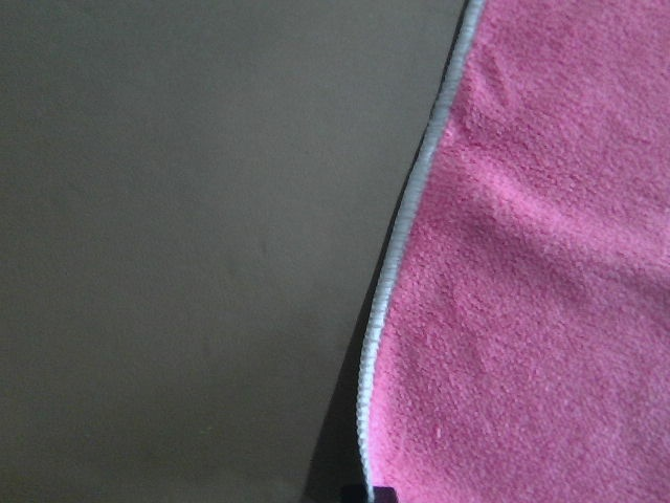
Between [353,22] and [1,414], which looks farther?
[353,22]

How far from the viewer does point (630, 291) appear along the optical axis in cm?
18.4

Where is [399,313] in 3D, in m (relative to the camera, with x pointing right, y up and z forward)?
(0.023, -0.022, 0.177)

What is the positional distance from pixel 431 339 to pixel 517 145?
0.269 feet

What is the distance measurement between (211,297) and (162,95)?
7.6 centimetres

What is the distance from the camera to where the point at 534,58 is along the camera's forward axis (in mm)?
192

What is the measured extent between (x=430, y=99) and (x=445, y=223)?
0.163 feet

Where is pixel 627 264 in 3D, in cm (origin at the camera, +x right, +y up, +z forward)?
(11.1, -0.4, 18.5)

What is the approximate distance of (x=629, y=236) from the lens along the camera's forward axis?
0.187 m

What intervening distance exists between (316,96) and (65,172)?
94 mm

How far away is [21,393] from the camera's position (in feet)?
0.538

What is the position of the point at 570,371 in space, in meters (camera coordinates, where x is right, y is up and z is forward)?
(0.087, -0.043, 0.180)

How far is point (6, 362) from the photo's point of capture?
16.4 cm

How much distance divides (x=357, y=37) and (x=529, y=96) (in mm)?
71

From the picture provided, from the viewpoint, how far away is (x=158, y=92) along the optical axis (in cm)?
17.8

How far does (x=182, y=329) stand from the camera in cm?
17.1

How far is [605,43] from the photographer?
0.196 m

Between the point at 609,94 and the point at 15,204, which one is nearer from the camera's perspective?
the point at 15,204

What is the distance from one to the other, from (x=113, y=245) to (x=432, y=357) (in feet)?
0.396

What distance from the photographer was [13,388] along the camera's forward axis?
0.537ft
